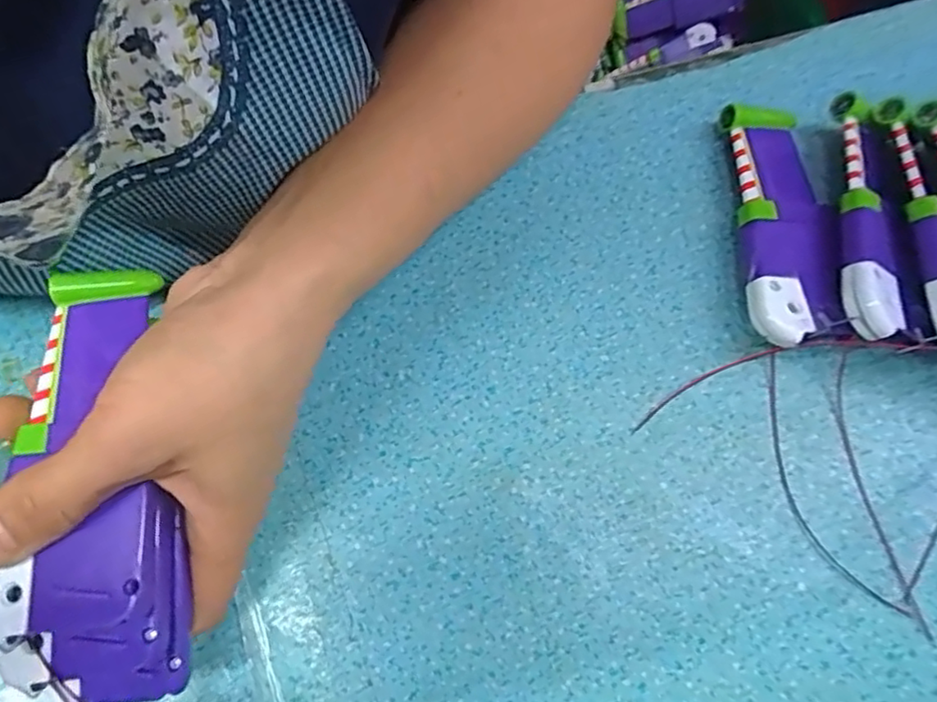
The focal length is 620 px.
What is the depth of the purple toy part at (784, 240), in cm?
27.8
